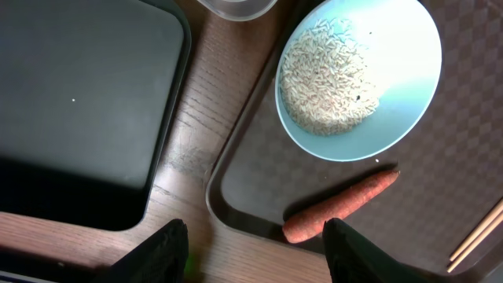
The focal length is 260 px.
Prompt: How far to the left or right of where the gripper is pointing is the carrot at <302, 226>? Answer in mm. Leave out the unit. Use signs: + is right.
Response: +50

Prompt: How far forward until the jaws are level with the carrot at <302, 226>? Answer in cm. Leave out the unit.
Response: 12.0

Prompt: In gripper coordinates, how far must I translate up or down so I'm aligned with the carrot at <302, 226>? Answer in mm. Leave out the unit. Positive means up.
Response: -115

